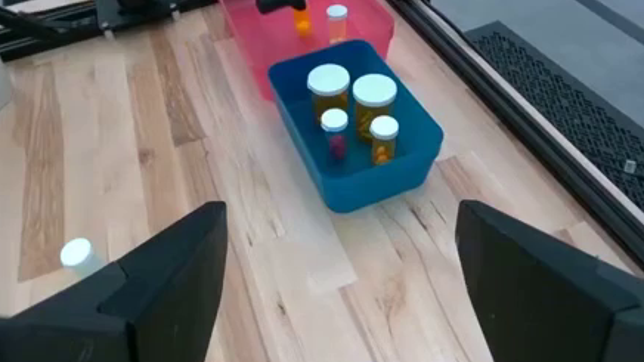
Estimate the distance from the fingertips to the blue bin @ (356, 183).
35.1 cm

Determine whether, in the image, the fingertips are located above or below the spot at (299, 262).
above

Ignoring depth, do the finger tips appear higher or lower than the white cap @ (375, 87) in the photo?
lower

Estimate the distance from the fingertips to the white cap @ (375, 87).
41.2 cm

